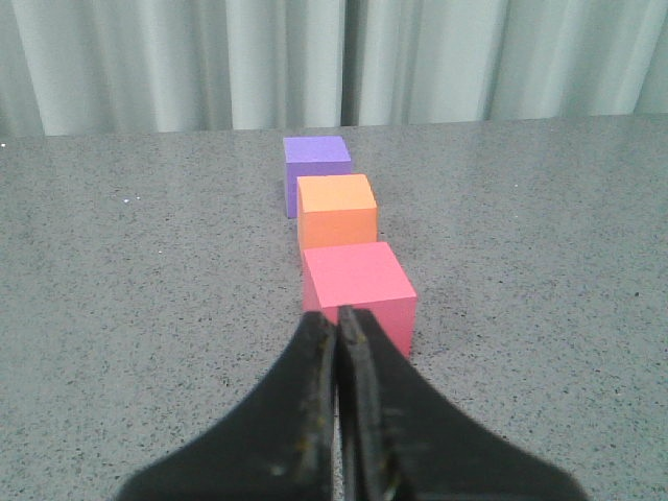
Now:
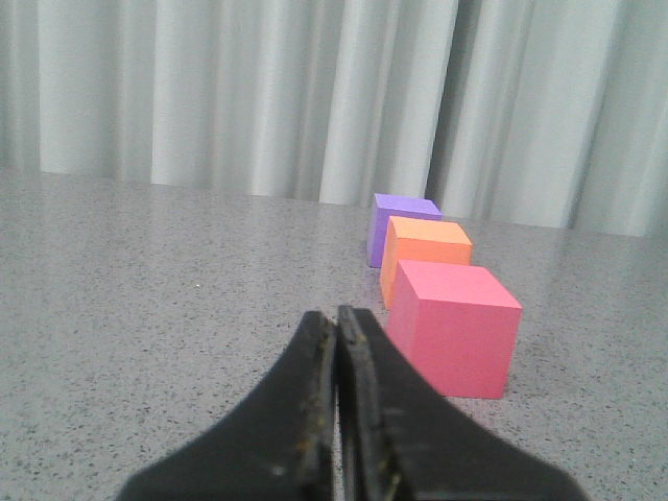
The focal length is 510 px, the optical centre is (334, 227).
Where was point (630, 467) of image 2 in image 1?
[512, 417]
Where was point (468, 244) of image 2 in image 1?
[373, 208]
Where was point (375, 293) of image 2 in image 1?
[293, 255]
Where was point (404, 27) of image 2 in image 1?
out of view
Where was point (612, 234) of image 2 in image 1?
[524, 119]
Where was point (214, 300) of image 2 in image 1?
[132, 299]
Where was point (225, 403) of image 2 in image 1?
[156, 431]
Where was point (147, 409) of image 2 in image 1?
[82, 456]
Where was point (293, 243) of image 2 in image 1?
[209, 200]
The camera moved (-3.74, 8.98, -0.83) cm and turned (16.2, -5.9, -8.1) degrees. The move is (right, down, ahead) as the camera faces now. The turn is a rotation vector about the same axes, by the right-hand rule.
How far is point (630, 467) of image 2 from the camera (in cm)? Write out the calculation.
Match in image 1: (512, 417)
Lens distortion: small
With the camera's turn undone = (512, 417) rotated by (-16.2, 5.9, 8.1) degrees = (565, 655)
Disparity in y = 655 - 467 = 188 px
Pixels from centre = 655 - 227 = 428 px
Depth = (focal length · move down - pixels from centre · move ahead) / disparity = (510 · 8.98 - 428 · (-0.83)) / 188 = (4579.8 - (-355.24)) / 188 = 4935.04 / 188 = 26.3 cm
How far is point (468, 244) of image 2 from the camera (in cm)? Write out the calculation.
Match in image 1: (373, 208)
Lens distortion: small
With the camera's turn undone = (373, 208) rotated by (-16.2, 5.9, 8.1) degrees = (421, 365)
Disparity in y = 365 - 244 = 121 px
Pixels from centre = 365 - 227 = 138 px
Depth = (focal length · move down - pixels from centre · move ahead) / disparity = (510 · 8.98 - 138 · (-0.83)) / 121 = (4579.8 - (-114.54)) / 121 = 4694.34 / 121 = 38.8 cm
